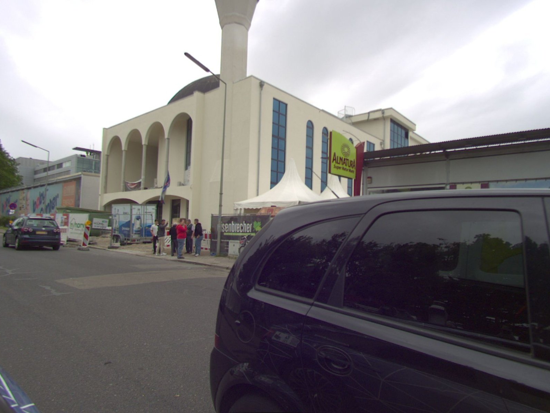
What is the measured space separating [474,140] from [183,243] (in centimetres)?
1286

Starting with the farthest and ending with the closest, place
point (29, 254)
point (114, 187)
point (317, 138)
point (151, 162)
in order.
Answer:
point (151, 162)
point (114, 187)
point (317, 138)
point (29, 254)

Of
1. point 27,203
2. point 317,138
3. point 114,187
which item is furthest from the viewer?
point 27,203

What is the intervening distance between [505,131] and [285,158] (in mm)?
16513

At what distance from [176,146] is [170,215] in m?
6.40

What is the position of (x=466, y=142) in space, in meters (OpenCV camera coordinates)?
(7.75, -2.51, 13.98)

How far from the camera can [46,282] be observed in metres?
7.76

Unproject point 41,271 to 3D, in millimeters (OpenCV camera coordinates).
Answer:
(-6542, 1751, 9523)

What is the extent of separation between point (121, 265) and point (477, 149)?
14.3m

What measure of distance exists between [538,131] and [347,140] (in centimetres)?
666

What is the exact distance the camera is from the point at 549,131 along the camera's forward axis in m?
11.8

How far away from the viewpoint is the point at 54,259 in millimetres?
12460

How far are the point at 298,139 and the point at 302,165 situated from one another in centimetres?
208

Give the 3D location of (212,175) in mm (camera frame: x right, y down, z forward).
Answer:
(-4856, -2378, 26409)

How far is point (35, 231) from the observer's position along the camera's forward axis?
49.9 ft

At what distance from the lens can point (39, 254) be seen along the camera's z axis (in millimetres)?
14242

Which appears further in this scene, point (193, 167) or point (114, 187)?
point (114, 187)

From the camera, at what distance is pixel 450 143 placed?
14476 mm

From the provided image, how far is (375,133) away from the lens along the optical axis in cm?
4168

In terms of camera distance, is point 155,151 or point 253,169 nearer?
point 253,169

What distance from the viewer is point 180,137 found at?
32115 mm

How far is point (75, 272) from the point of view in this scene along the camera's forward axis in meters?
9.52

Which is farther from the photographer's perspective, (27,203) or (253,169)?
(27,203)
